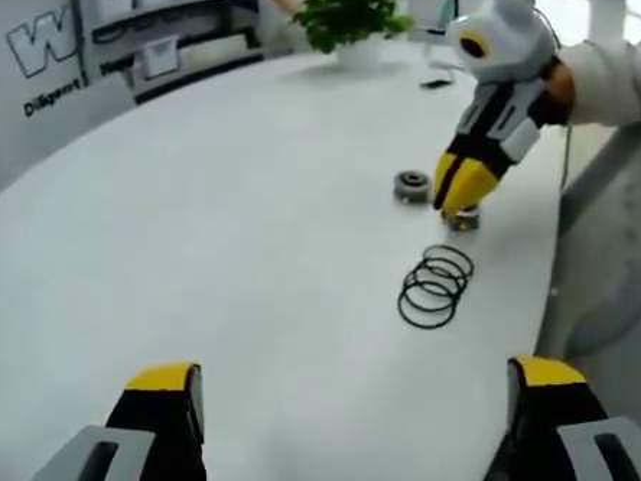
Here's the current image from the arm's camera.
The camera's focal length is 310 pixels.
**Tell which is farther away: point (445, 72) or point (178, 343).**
point (445, 72)

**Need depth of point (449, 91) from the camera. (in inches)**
25

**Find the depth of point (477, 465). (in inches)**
5

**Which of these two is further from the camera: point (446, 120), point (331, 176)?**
point (446, 120)

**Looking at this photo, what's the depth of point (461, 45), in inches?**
8

